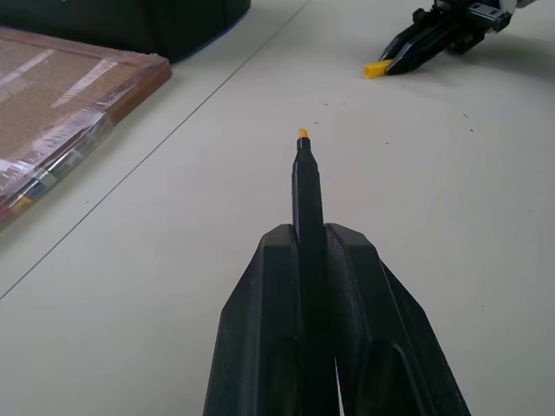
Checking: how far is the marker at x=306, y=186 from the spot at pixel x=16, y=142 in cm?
27.5

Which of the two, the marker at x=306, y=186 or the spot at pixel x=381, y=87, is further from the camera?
spot at pixel x=381, y=87

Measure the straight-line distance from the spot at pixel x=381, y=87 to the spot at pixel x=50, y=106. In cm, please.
29.6

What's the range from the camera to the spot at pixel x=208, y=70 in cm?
35.5

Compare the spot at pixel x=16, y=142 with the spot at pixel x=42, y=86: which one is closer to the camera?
spot at pixel x=16, y=142

